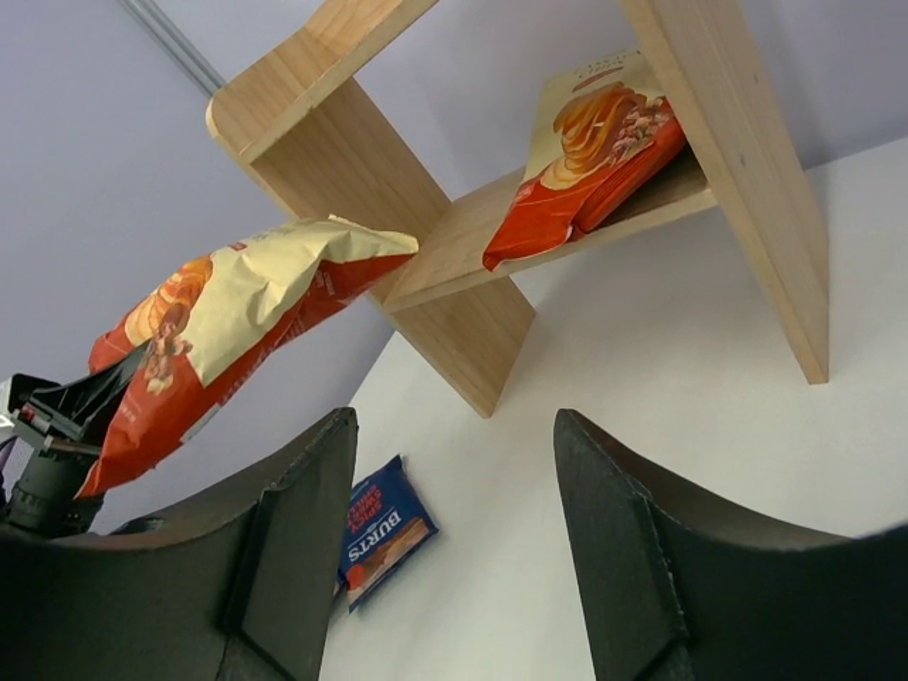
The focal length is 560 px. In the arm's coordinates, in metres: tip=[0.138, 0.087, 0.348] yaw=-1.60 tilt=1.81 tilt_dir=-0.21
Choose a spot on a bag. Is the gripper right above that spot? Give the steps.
Bag: at (244, 298)
Spot straight below the gripper: below the image
Error right in the image ≈ -0.156 m
Error up in the image ≈ 0.210 m
Image right, in the arm's axes = (cos(yaw), sin(yaw)) = (cos(-1.60), sin(-1.60)) = (-0.029, -1.000)
Image up, in the arm's axes = (-sin(yaw), cos(yaw)) = (1.000, -0.029)
Move = error right × image right + error up × image up = -0.156 × (-0.029, -1.000) + 0.210 × (1.000, -0.029) = (0.215, 0.150) m
Target = tip + move = (0.138, 0.087) + (0.215, 0.150) = (0.353, 0.237) m
Distance to move = √(0.215² + 0.150²) = 0.262 m
Lined up (within 0.02 m)? 0.262 ≥ 0.02, so no
